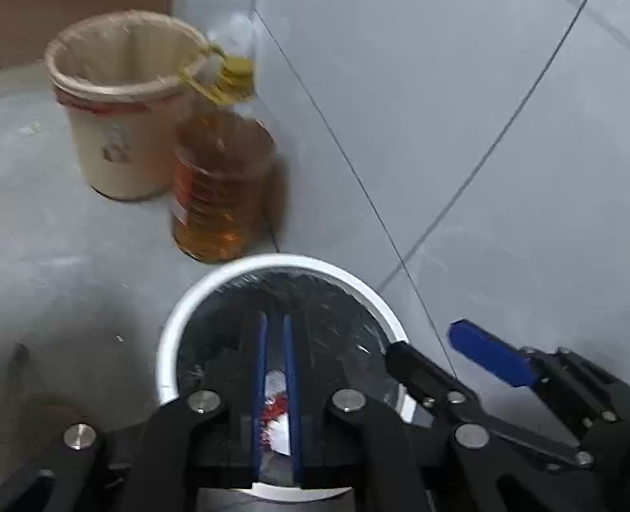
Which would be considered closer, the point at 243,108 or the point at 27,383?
the point at 27,383

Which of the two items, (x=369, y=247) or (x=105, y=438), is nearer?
(x=105, y=438)

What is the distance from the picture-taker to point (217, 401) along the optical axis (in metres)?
0.08

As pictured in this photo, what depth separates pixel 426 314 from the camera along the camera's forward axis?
15.50 inches

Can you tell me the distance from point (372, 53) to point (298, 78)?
0.655ft

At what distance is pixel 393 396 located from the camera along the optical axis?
1.279 ft

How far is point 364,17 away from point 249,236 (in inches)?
16.75

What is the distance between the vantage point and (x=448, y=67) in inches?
11.97

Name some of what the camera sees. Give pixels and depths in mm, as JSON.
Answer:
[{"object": "beige bin", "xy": [113, 118], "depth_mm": 511}, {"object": "white round bin", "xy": [175, 331], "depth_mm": 342}]

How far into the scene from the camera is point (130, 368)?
1.803ft

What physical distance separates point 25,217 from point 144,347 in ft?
1.16

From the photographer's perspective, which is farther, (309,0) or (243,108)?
(243,108)

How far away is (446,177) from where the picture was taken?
33.9 centimetres

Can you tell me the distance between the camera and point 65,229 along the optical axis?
2.061ft

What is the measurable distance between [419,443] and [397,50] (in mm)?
376

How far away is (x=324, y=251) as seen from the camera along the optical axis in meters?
0.58

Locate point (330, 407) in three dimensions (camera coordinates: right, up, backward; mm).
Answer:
(4, -32, -81)

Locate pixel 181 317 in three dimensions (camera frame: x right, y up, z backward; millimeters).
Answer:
(-121, -58, -351)
